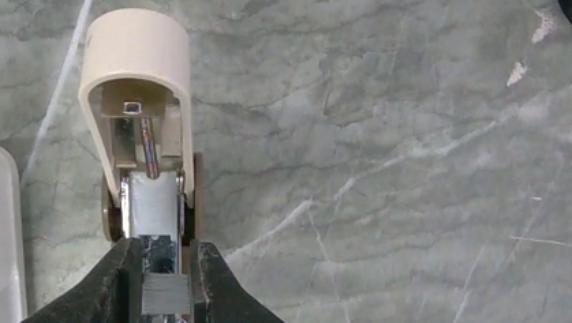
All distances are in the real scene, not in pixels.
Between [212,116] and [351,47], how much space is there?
0.152ft

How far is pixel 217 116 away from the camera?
179 mm

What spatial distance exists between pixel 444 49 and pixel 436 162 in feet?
0.111

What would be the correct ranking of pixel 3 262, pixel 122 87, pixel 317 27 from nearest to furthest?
pixel 122 87, pixel 3 262, pixel 317 27

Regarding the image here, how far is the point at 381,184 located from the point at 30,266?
4.42 inches

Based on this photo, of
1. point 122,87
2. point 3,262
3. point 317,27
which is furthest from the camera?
point 317,27

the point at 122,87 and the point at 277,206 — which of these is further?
the point at 277,206

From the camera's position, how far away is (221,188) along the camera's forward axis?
0.182 m

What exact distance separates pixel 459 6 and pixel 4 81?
13.8 centimetres

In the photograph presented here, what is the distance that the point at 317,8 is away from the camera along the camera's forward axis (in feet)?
0.593

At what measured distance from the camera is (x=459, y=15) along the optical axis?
187mm

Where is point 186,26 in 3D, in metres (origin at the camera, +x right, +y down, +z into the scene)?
(-0.030, -0.040, 0.176)

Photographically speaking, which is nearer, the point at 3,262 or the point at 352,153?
the point at 3,262

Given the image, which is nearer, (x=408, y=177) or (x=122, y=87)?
(x=122, y=87)

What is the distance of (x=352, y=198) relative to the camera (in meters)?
0.187

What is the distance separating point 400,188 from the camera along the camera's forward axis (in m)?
0.189

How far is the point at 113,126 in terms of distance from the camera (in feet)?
0.415

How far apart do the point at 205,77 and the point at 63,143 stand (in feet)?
0.157

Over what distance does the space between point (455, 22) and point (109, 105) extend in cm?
11.4

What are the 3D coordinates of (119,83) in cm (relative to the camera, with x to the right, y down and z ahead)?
(-3.3, -1.6, 11.6)

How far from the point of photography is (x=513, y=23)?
189mm

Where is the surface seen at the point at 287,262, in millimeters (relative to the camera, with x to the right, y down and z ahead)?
(0, 32, 186)

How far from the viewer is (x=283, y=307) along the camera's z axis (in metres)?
0.188
